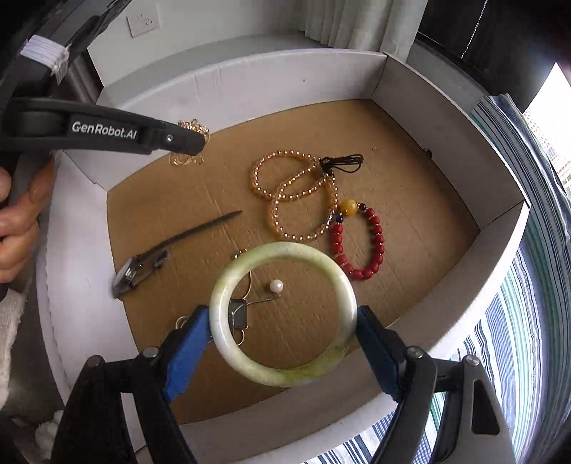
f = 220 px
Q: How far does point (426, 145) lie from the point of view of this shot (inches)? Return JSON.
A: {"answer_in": 10.3}
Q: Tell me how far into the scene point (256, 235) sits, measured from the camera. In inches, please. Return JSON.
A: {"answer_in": 7.4}
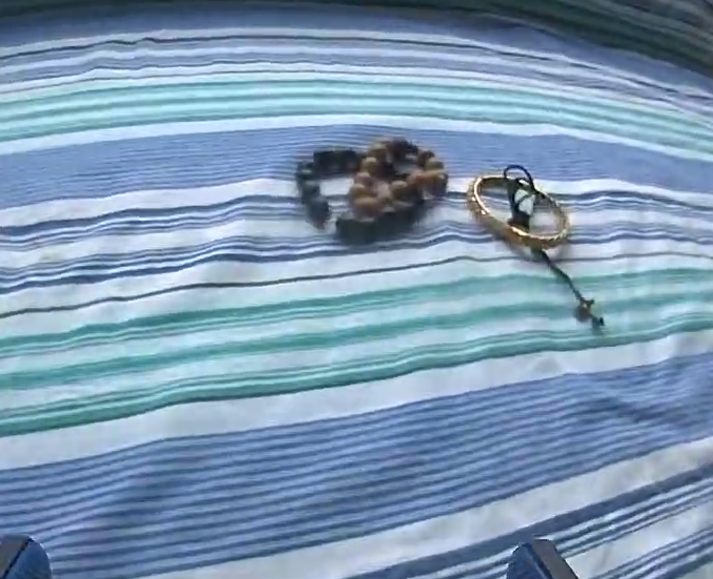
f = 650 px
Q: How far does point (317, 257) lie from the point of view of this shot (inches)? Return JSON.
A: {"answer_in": 12.7}
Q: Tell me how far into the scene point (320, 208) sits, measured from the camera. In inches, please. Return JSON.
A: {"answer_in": 13.4}
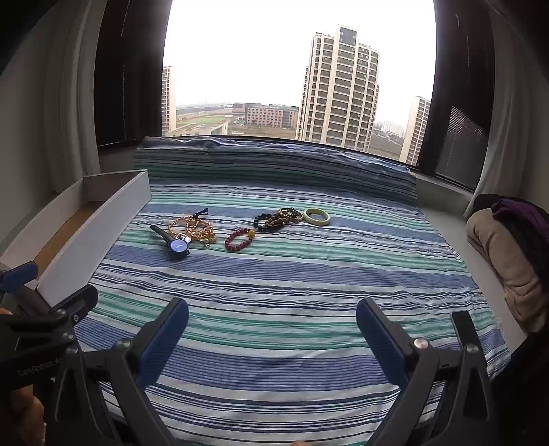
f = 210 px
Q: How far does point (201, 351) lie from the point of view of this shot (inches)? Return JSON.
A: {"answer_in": 9.3}
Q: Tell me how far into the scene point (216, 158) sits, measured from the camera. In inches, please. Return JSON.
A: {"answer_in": 27.6}
